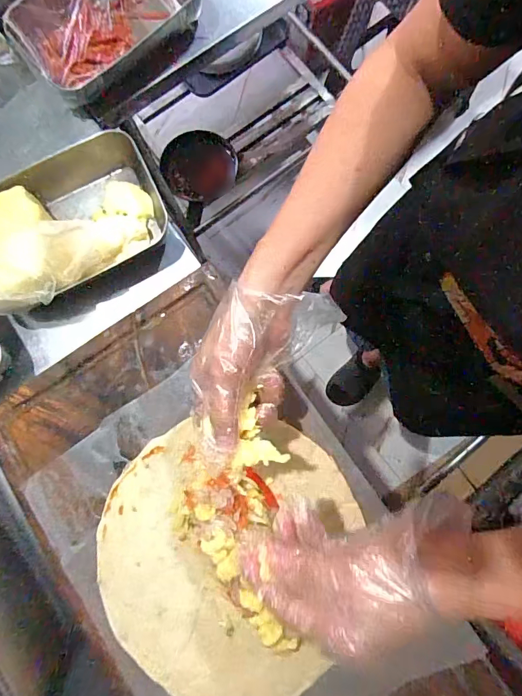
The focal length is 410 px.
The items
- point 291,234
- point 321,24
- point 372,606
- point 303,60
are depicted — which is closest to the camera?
point 372,606

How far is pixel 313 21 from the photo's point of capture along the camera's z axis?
101.8cm

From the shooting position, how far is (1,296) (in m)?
0.397

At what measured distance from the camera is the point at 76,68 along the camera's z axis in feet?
1.584

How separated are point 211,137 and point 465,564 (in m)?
1.116

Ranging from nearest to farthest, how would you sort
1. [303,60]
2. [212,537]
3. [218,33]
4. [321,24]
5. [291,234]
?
[291,234], [212,537], [218,33], [321,24], [303,60]

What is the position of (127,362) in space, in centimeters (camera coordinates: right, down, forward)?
(-14.3, 1.4, 43.4)

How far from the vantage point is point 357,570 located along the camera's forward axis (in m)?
0.258

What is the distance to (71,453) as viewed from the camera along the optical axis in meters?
0.427

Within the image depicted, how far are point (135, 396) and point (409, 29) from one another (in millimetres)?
392

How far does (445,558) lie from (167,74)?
23.65 inches

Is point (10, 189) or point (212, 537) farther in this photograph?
point (10, 189)

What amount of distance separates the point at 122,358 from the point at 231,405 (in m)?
0.187

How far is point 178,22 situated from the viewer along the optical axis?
18.13 inches

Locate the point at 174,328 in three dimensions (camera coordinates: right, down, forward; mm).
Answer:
(-94, -23, 434)

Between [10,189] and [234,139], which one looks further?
[234,139]

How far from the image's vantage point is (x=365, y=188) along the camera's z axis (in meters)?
0.308

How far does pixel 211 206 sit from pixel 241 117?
415 millimetres

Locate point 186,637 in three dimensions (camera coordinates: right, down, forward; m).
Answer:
(-0.071, 0.269, 0.407)

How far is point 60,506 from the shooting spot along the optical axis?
1.392 feet

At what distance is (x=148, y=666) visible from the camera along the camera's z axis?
0.408 metres

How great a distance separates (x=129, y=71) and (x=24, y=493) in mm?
510

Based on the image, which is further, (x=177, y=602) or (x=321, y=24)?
(x=321, y=24)
